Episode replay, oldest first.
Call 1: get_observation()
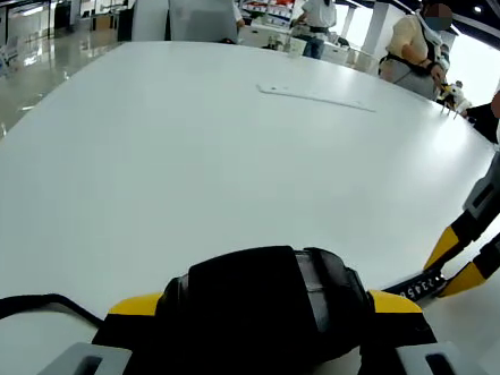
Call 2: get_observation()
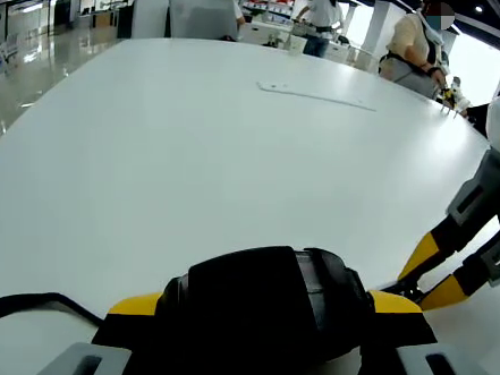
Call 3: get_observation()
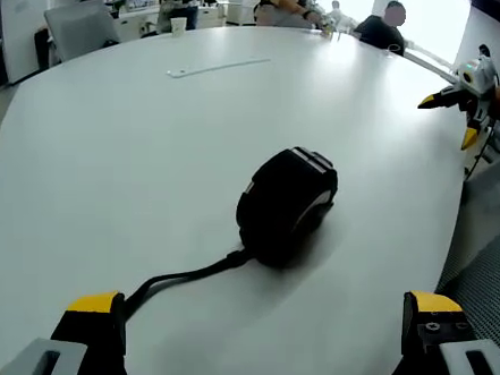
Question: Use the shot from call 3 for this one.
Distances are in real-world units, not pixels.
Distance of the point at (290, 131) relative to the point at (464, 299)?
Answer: Between the point at (464, 299) and the point at (290, 131), the distance is 34.0 centimetres.

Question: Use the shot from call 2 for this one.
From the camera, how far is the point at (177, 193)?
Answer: The camera sees the point at (177, 193) at a depth of 21.0 centimetres.

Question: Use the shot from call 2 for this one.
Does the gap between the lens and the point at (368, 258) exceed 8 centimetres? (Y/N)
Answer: Y.

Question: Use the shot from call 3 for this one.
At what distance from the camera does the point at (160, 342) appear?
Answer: The point at (160, 342) lies at roughly 14.7 centimetres from the camera.

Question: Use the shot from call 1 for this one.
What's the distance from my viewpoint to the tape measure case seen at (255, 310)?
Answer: Measured from the camera, the tape measure case seen at (255, 310) is 6.9 centimetres away.

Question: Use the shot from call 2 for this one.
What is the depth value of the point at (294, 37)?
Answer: The z-distance from the camera to the point at (294, 37) is 82.7 centimetres.

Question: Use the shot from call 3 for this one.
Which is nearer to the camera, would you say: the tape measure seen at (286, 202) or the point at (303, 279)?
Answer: Between the tape measure seen at (286, 202) and the point at (303, 279), the lens is nearest to the tape measure seen at (286, 202).

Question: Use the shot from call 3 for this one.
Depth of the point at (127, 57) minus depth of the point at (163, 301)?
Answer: The offset in depth of the point at (127, 57) relative to the point at (163, 301) is 46.0 centimetres.

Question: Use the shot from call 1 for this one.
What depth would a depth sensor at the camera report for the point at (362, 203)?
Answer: Seen from the camera, the point at (362, 203) lies at a depth of 24.5 centimetres.

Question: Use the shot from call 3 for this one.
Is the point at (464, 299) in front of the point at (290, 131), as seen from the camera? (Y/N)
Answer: Y.

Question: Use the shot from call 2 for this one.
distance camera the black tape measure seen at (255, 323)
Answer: Looking through the camera, the black tape measure seen at (255, 323) is about 6.3 centimetres away.

